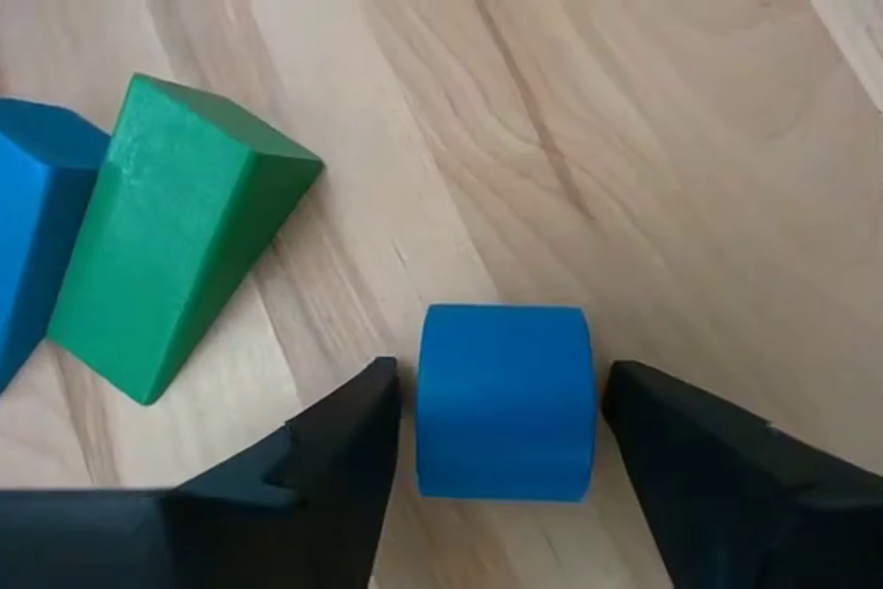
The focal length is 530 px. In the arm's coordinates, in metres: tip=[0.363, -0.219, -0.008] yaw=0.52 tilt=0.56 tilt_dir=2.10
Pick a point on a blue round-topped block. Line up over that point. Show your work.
Blue round-topped block: at (506, 401)
Going straight down, the gripper lands at: (506, 392)
Error right in the image ≈ -0.002 m
Error up in the image ≈ -0.002 m
Image right, in the arm's axes = (cos(yaw), sin(yaw)) = (cos(0.52), sin(0.52)) = (0.868, 0.497)
Image up, in the arm's axes = (-sin(yaw), cos(yaw)) = (-0.497, 0.868)
Move = error right × image right + error up × image up = -0.002 × (0.868, 0.497) + (-0.002) × (-0.497, 0.868) = (-0.001, -0.003) m
Target = tip + move = (0.363, -0.219) + (-0.001, -0.003) = (0.362, -0.222) m
Distance to move = √((-0.001)² + (-0.003)²) = 0.003 m
Lined up already (within 0.02 m)? 0.003 < 0.02, so yes
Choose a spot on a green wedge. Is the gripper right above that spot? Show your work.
Green wedge: at (175, 231)
Going straight down, the gripper lands at: (506, 392)
Error right in the image ≈ -0.061 m
Error up in the image ≈ 0.028 m
Image right, in the arm's axes = (cos(yaw), sin(yaw)) = (cos(0.52), sin(0.52)) = (0.868, 0.497)
Image up, in the arm's axes = (-sin(yaw), cos(yaw)) = (-0.497, 0.868)
Move = error right × image right + error up × image up = -0.061 × (0.868, 0.497) + 0.028 × (-0.497, 0.868) = (-0.067, -0.006) m
Target = tip + move = (0.363, -0.219) + (-0.067, -0.006) = (0.296, -0.225) m
Distance to move = √((-0.067)² + (-0.006)²) = 0.067 m
Lined up (within 0.02 m)? 0.067 ≥ 0.02, so no
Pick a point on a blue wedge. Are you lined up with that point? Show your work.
Blue wedge: at (4, 238)
Going straight down, the gripper lands at: (506, 392)
Error right in the image ≈ -0.093 m
Error up in the image ≈ 0.027 m
Image right, in the arm's axes = (cos(yaw), sin(yaw)) = (cos(0.52), sin(0.52)) = (0.868, 0.497)
Image up, in the arm's axes = (-sin(yaw), cos(yaw)) = (-0.497, 0.868)
Move = error right × image right + error up × image up = -0.093 × (0.868, 0.497) + 0.027 × (-0.497, 0.868) = (-0.094, -0.023) m
Target = tip + move = (0.363, -0.219) + (-0.094, -0.023) = (0.269, -0.242) m
Distance to move = √((-0.094)² + (-0.023)²) = 0.097 m
Lined up (within 0.02 m)? 0.097 ≥ 0.02, so no
